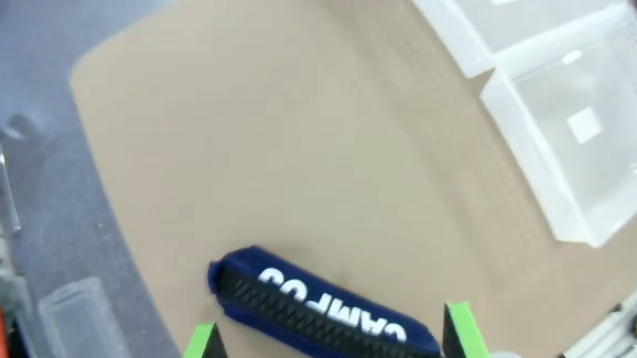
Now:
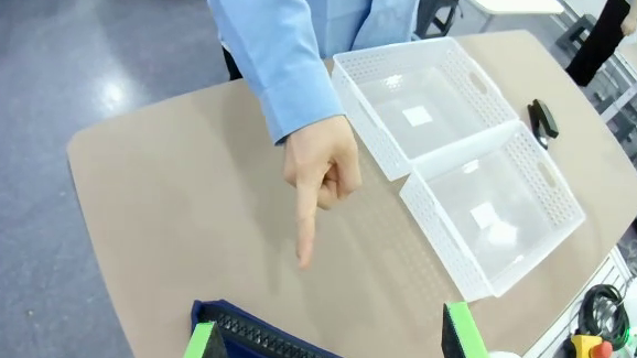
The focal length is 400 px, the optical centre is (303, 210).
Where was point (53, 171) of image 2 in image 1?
hidden
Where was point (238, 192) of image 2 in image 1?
[271, 103]
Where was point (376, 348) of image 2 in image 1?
[442, 298]
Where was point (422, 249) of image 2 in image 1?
[508, 169]
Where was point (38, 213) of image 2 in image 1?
hidden
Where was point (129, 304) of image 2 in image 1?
[149, 254]
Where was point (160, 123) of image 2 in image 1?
[173, 29]
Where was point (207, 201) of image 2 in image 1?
[233, 118]
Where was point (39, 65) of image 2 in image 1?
out of view
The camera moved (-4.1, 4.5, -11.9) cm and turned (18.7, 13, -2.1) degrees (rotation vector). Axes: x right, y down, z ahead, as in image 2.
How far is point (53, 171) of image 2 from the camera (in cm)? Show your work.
Same point in image 1: hidden, so can't triangulate
Depth ≈ 140.6 cm
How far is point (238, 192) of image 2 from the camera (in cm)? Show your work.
Same point in image 1: (271, 103)
Lens distortion: small
With the camera's turn undone = (271, 103) rotated by (-18.7, -13, 2.1) degrees = (180, 232)
Parallax in x = 180 − 238 = -58 px
Pixels from centre = 180 − 303 = -123 px
Depth = (focal length × move right − pixels from centre × move ahead) ÷ parallax = (400 × (-4.1) − (-123) × (-11.9)) ÷ (-58) = (-1640 − 1463.7) ÷ (-58) = -3103.7 ÷ (-58) = 53.5 cm
